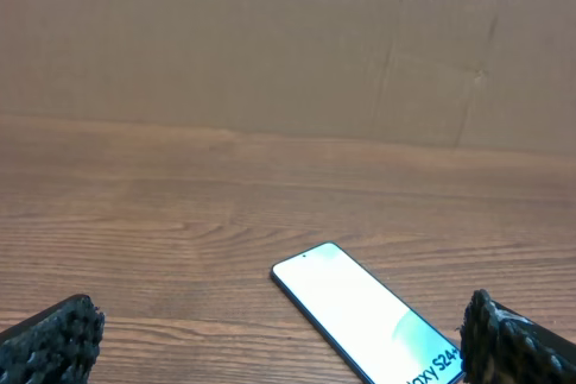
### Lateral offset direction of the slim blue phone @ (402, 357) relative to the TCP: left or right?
right

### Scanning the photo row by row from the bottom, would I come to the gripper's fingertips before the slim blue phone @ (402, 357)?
no

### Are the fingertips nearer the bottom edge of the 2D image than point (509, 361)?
no

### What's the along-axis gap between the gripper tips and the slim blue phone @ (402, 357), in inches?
approximately 4.7 inches

